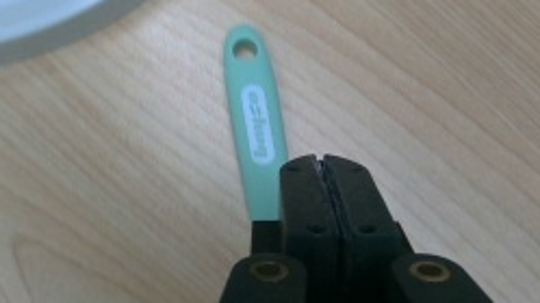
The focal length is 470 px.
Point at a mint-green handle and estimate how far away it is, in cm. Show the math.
Pixel: (254, 113)
Edge pixels: (232, 127), (281, 119)
Span in the image = √((281 - 232)² + (127 - 119)²) = 50 px
Physical span ≈ 1.5 cm
Distance from the camera = focal length · physical span / span in the image = 470 · 1.5 / 50 = 14.1 cm
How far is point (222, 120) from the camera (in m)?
0.146
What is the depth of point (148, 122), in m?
0.145
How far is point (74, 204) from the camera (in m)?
0.140
